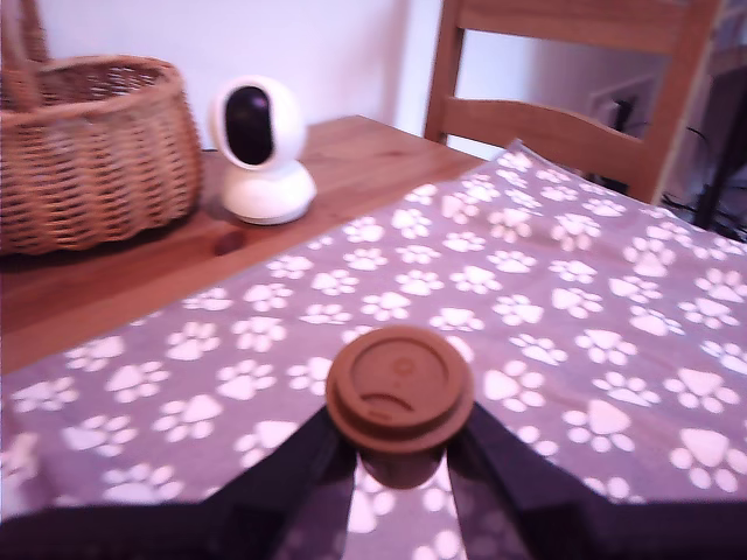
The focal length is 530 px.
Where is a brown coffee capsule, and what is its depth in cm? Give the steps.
Position in the image: (399, 390)
Edge pixels: (326, 390), (473, 390)
Apparent size = 473 − 326 = 147 px
Physical size ≈ 3.0 cm
Depth = focal length × physical size / apparent size = 530 × 3.0 / 147 = 10.8 cm
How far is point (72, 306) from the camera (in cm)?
36.7
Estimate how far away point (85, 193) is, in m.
0.385
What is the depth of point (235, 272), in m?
0.401
